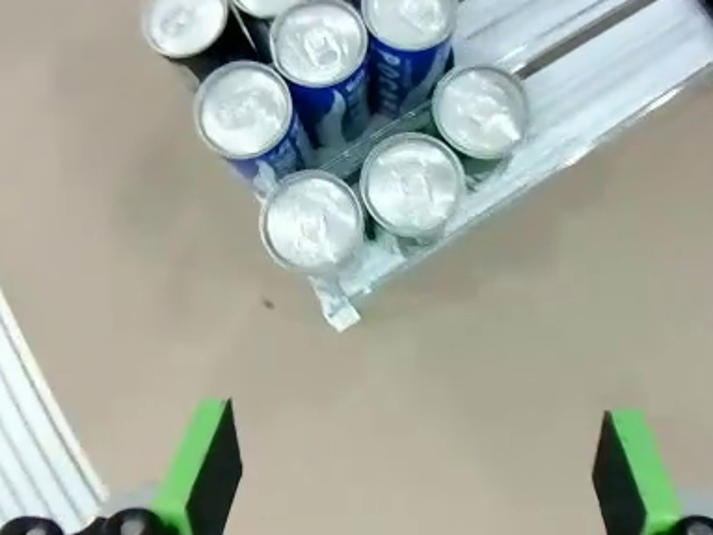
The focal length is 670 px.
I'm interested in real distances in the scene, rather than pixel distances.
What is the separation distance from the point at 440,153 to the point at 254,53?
16.6 cm

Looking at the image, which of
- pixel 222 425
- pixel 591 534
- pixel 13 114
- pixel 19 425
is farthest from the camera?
pixel 19 425

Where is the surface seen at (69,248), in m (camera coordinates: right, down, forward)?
(-0.221, -0.012, 0.486)

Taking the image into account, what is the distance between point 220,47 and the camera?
1.222ft

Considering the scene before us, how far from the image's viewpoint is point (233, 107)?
0.338 m

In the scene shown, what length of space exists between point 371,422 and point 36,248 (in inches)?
11.40

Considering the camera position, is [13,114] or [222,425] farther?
[13,114]

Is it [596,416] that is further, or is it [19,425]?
[19,425]

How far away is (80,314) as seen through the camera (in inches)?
19.03

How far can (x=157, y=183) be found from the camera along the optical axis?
0.485 metres

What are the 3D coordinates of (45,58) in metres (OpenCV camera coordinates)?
(-0.260, -0.168, 0.496)

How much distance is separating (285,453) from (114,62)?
32.7 cm

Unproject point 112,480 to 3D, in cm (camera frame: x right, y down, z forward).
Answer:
(-18.8, 16.3, 47.6)

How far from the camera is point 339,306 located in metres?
0.460

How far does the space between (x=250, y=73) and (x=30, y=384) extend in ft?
1.480

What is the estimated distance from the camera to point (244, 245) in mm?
478

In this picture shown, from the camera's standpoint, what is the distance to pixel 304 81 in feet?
1.109

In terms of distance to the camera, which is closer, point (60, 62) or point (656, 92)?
point (656, 92)

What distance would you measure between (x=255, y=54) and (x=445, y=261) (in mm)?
193

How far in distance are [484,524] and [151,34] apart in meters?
0.397

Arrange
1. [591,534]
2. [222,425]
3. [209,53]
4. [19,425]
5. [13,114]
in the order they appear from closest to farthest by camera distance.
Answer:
[222,425], [209,53], [591,534], [13,114], [19,425]

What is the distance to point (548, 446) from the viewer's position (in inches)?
18.07

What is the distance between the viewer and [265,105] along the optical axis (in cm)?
33.6
